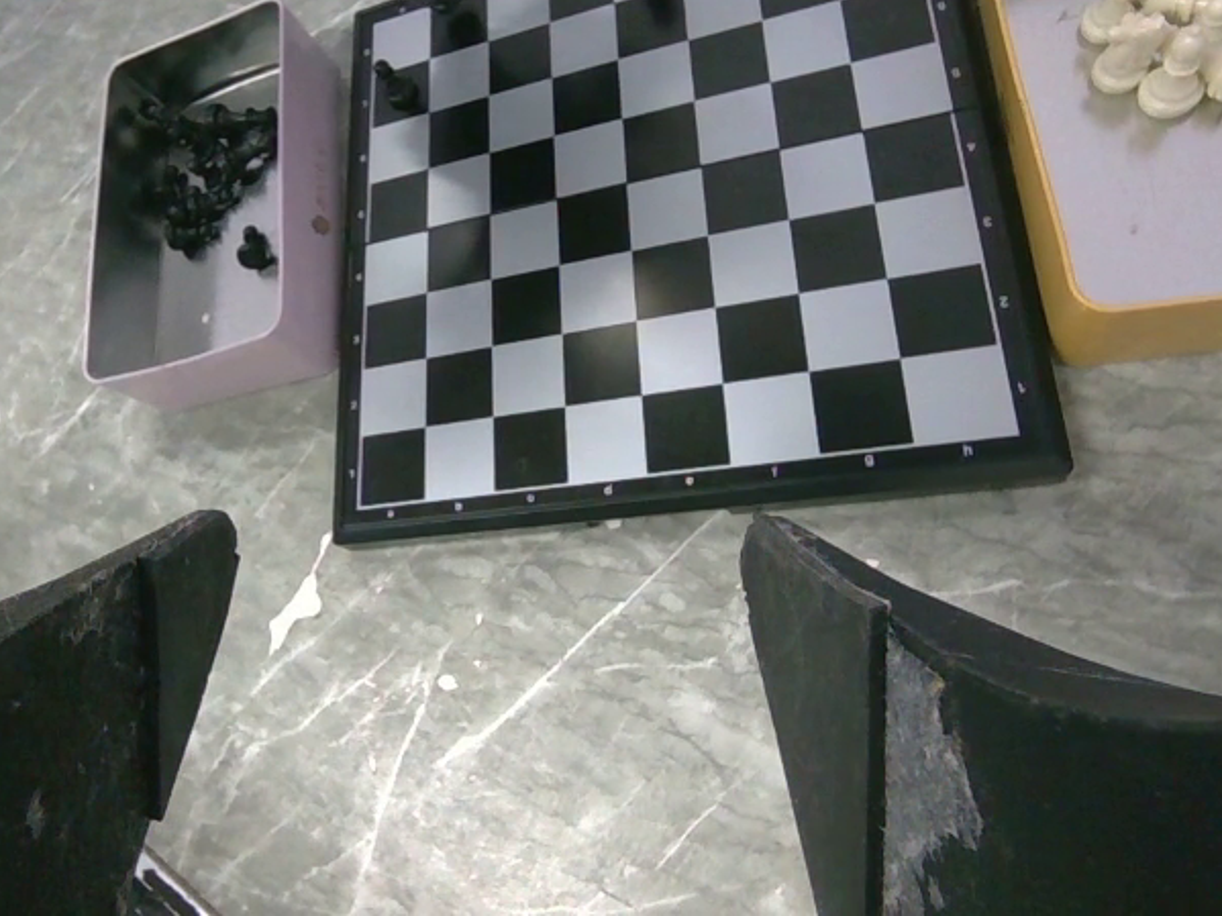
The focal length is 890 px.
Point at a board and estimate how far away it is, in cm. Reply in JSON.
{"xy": [692, 309], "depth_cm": 35.0}
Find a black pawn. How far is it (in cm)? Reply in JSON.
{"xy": [398, 88], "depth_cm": 43.2}
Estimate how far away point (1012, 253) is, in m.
0.312
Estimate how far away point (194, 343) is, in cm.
46.4
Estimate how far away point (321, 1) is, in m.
0.504
